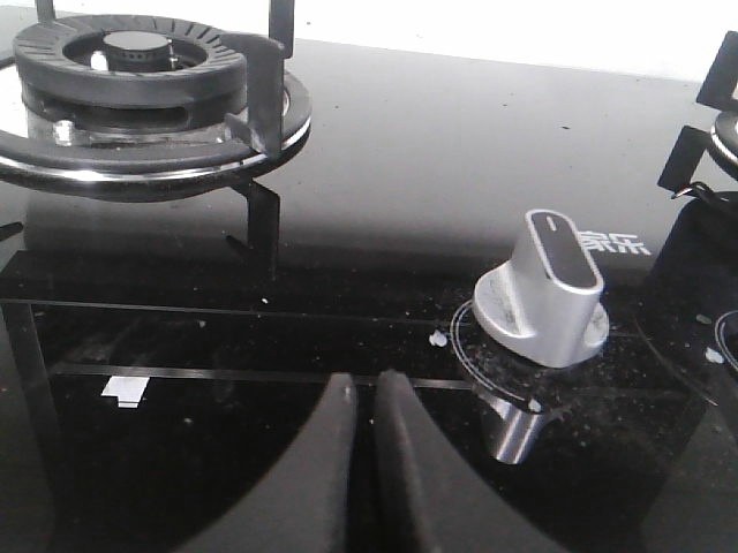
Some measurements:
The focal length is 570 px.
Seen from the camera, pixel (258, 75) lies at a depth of 24.3 centimetres.
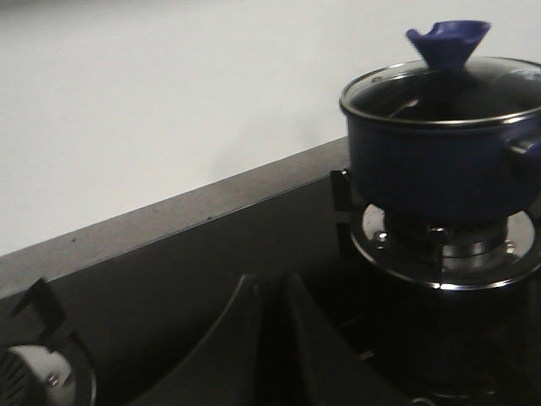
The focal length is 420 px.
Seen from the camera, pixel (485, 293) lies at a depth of 33.4 centimetres.
